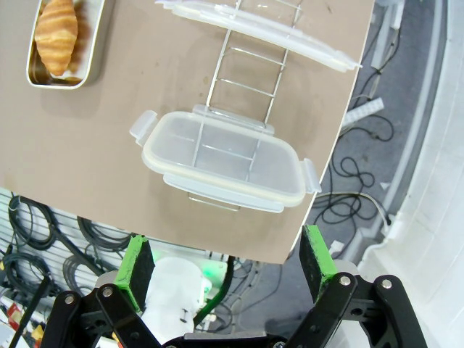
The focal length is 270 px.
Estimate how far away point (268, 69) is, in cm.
36.5
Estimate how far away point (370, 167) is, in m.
1.372
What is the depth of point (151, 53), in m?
0.353
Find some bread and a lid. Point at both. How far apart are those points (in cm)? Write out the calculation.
Bread: at (55, 35), depth ≈ 28.3 cm
Lid: at (222, 161), depth ≈ 28.4 cm
Difference in the image plane ≈ 31.3 cm
Depth difference = 28.4 - 28.3 = 0.1 cm
Distance = √(difference in the image plane² + depth difference²) = √(31.3² + 0.1²) = 31.3 cm
